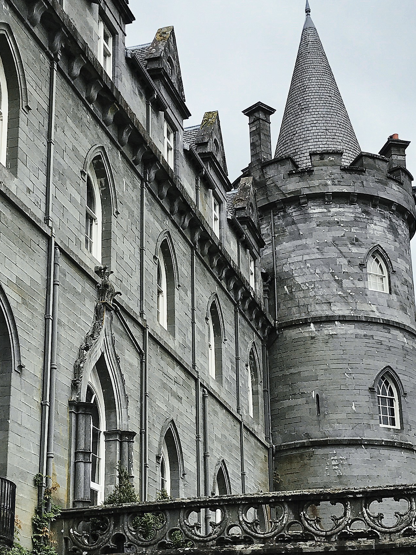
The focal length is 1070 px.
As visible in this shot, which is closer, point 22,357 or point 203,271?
point 22,357

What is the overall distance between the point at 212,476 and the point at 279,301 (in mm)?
9230

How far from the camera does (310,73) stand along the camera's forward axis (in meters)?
38.3

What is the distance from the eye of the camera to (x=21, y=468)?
15.7 meters

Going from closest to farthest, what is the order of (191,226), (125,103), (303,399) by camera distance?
(125,103)
(191,226)
(303,399)

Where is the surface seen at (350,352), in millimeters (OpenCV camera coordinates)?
(4274, 2247, 32149)

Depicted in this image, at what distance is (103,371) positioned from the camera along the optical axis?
19621 mm

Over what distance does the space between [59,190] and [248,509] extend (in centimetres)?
636

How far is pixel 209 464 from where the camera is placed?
25.3 metres

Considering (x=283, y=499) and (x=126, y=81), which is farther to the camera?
(x=126, y=81)

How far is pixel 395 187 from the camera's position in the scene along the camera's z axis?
34878 mm

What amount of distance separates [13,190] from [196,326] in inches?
383

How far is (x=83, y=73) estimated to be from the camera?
19975mm

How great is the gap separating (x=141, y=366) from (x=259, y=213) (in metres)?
14.3

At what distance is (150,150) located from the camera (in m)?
22.8

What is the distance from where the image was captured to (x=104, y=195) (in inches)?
833

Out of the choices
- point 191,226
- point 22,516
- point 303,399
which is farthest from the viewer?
point 303,399

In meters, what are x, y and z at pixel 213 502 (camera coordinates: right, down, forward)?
(0.08, 3.41, 16.12)

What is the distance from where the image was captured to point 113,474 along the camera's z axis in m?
19.4

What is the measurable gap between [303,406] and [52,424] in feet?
52.3

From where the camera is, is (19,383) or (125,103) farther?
(125,103)

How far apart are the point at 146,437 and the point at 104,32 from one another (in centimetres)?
822

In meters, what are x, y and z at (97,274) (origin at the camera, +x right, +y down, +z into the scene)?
(-2.02, -0.04, 19.67)
